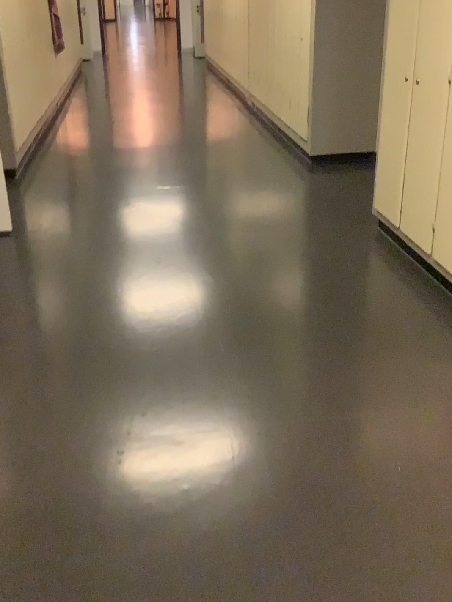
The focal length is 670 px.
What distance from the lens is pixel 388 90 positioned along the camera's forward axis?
3.46 meters

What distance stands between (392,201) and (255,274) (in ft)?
2.81

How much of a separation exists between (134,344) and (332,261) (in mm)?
1268

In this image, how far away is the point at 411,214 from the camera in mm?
3463

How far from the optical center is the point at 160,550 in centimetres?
182

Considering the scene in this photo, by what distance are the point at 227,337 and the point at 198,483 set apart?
2.98 ft

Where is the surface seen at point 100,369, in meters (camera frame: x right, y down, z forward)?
(-0.49, 0.27, 2.65)

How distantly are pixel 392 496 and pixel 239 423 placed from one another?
565 mm

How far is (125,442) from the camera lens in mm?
2238

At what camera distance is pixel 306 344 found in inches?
110

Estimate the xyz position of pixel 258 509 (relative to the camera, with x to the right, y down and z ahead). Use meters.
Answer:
(0.09, 0.59, 1.96)

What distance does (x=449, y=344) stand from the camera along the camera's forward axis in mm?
2784

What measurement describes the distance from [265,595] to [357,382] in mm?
1014

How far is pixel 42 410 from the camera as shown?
7.87 ft

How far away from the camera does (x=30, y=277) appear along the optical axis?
11.4ft

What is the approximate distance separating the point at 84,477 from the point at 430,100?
7.48ft

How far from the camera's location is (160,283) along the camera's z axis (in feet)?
11.1

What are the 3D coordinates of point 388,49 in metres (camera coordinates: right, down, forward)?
(0.84, -1.29, 3.40)
